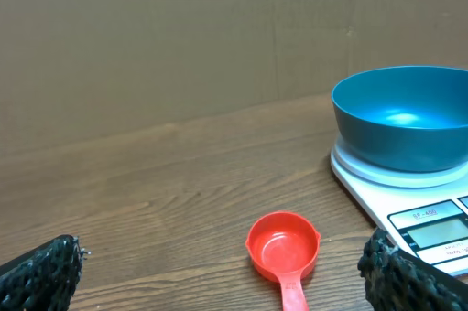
Relative to the TCP, is the blue bowl near (x=422, y=116) off to the right?
Yes
Is the target, the white scale near (x=444, y=221), left or right of where the fingers are?
Right
Align with the red scoop near (x=284, y=248): left or right?
Right
Does the TCP fall short of the red scoop near (x=284, y=248) after 8.2 cm along its heading?
Yes
